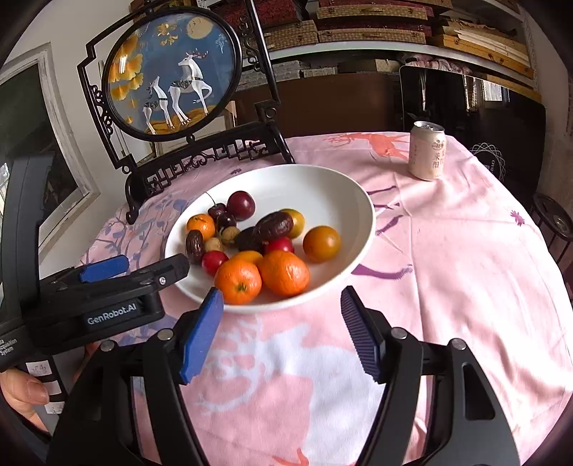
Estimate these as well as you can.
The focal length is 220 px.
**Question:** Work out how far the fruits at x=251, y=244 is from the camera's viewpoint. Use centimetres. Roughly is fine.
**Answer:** 23

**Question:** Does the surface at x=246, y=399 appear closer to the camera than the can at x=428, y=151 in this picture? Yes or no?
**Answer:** yes

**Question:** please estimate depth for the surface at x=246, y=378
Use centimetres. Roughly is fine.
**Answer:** 15

